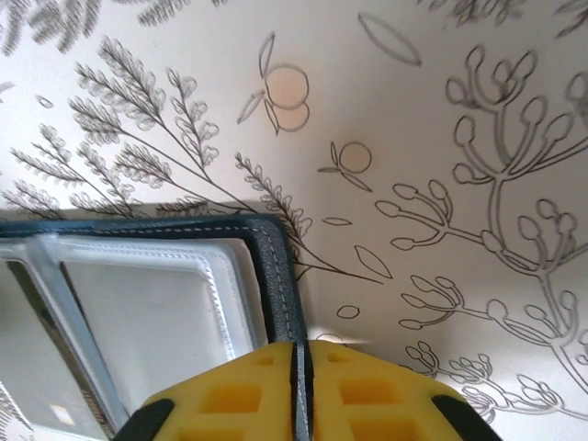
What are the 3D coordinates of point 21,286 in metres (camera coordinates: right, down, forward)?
(-0.091, 0.022, 0.118)

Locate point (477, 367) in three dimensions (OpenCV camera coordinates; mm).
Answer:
(46, 37, 90)

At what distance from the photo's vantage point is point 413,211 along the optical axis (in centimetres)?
7.7

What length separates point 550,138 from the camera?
64mm

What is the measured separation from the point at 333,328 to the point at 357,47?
7.0 cm

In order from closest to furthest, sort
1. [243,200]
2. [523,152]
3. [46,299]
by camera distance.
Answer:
[523,152] → [243,200] → [46,299]

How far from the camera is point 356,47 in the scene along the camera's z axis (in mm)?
67

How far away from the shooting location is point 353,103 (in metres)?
0.072

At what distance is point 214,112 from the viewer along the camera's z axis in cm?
8.2

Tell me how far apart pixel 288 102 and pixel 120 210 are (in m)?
0.062

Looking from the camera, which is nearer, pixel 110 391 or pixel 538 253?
pixel 538 253

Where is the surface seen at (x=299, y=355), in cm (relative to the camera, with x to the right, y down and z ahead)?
(0.1, 3.2, 8.6)

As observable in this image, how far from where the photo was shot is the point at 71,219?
0.112 m

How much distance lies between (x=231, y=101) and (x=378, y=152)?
3.4 centimetres

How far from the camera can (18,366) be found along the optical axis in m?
0.142

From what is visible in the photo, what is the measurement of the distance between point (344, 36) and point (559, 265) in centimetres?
6.3

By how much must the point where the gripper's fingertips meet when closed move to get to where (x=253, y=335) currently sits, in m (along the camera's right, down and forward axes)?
(-0.013, -0.004, 0.006)

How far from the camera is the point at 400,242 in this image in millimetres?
81

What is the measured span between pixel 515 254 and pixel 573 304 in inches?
0.67

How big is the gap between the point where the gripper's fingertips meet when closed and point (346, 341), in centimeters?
1.4

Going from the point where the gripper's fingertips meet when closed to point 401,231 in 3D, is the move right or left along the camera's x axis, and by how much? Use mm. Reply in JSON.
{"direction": "right", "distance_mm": 22}

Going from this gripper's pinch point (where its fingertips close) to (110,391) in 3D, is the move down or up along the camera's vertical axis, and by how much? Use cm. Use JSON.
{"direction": "down", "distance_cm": 2.8}

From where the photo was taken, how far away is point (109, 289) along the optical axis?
0.355 feet

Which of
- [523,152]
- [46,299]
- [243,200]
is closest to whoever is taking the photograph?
[523,152]

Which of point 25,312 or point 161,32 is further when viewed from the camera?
point 25,312
